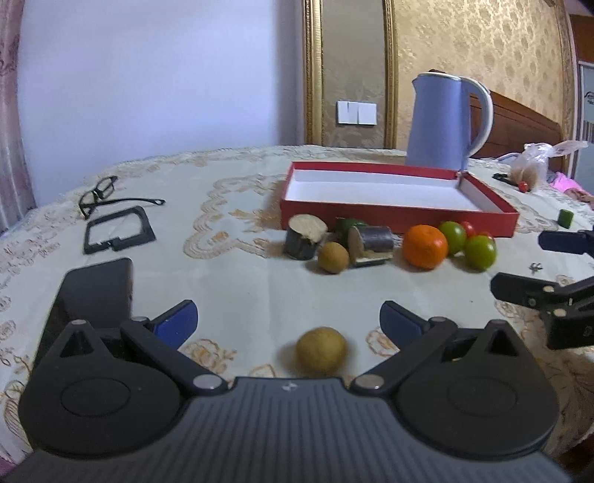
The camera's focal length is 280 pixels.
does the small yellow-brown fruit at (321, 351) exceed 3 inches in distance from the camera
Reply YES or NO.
YES
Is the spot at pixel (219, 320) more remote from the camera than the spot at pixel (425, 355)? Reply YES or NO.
YES
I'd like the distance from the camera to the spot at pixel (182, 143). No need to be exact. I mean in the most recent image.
38 inches, roughly.
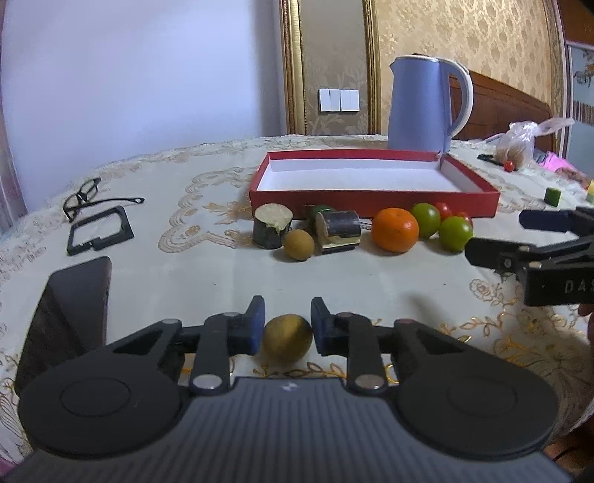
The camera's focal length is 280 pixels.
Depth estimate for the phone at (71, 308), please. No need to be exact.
It's about 7 inches away.
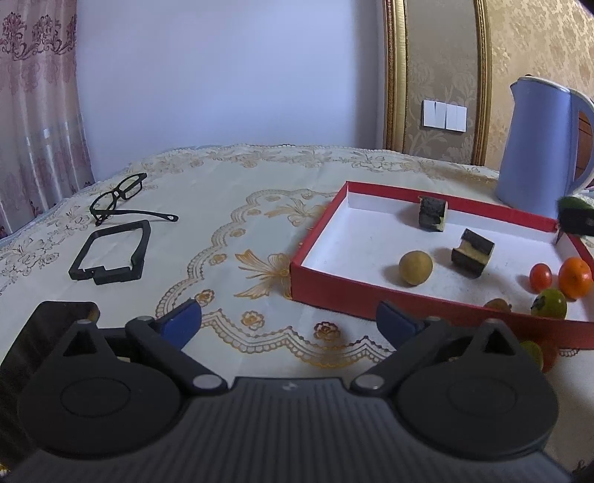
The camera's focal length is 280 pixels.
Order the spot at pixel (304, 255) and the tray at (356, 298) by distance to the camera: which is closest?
The tray at (356, 298) is closer.
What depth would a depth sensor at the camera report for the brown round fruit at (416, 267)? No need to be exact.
That's 8 inches.
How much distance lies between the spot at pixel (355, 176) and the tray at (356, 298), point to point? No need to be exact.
roughly 12 inches
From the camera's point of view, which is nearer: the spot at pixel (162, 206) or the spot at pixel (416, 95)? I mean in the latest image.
The spot at pixel (162, 206) is nearer the lens.
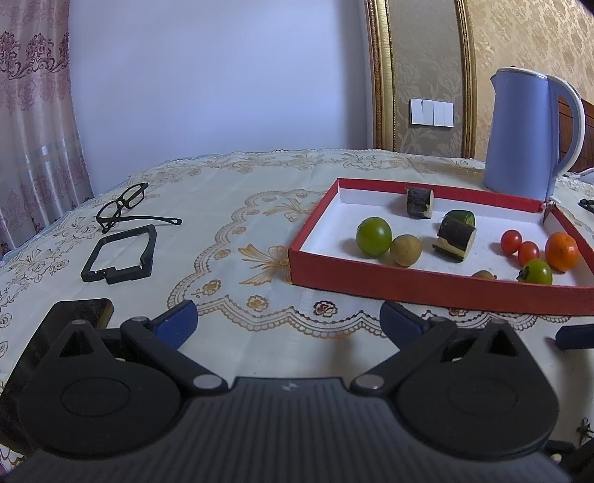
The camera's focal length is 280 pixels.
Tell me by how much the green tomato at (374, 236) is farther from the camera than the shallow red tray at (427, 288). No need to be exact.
2 inches more distance.
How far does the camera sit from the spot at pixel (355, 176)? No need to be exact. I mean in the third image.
That's 18 inches.
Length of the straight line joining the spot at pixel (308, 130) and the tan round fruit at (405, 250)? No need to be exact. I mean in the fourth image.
Best guess: 32 inches.
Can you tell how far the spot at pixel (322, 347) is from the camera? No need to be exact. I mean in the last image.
About 7 inches from the camera.
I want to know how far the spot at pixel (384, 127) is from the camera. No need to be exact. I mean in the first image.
Close to 42 inches.
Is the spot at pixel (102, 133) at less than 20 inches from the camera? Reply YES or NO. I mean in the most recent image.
NO
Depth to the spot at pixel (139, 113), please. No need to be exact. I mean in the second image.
34 inches or so.
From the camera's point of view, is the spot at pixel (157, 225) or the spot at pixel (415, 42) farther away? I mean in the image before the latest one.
The spot at pixel (415, 42) is farther.
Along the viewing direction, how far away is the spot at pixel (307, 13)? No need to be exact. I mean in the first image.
Maybe 30 inches.
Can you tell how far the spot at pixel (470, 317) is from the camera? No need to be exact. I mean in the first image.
The camera is 7 inches from the spot at pixel (470, 317).
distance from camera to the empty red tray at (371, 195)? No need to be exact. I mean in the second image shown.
Roughly 11 inches.
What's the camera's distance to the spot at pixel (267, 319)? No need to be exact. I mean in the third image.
Close to 8 inches.
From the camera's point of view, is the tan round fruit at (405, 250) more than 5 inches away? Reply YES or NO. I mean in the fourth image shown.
YES
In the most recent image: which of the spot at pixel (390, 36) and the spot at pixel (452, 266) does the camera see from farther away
Probably the spot at pixel (390, 36).
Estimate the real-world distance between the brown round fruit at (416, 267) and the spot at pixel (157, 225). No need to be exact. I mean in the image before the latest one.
12 inches
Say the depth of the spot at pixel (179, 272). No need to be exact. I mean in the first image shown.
It's roughly 9 inches from the lens.
